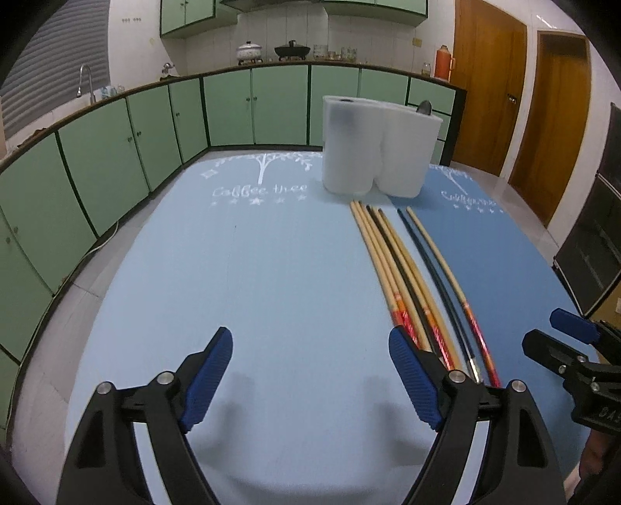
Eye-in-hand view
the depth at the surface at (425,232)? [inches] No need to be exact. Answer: 10
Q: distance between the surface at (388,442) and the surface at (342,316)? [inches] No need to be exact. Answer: 4
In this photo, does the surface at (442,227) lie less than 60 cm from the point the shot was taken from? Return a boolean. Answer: True
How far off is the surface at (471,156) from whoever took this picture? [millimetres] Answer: 1928
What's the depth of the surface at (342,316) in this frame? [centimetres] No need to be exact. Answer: 17
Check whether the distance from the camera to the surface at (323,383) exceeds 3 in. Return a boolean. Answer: True
